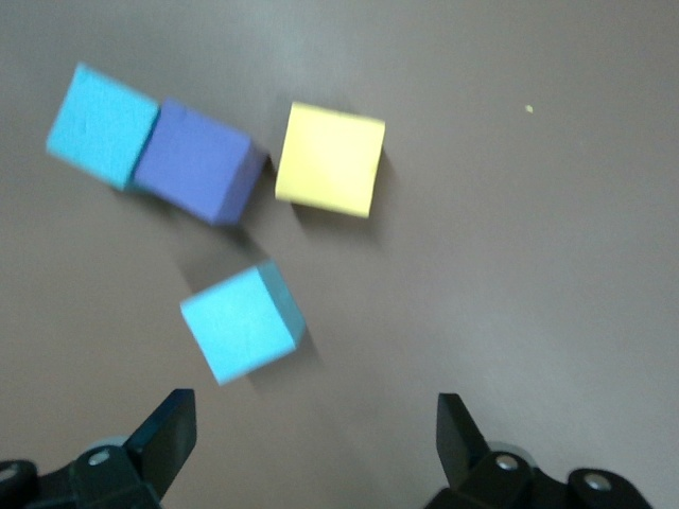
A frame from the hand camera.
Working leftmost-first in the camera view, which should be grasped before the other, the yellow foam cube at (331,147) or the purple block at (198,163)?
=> the purple block
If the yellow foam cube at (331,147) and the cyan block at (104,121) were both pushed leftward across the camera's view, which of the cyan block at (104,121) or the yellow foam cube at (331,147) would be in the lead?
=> the cyan block
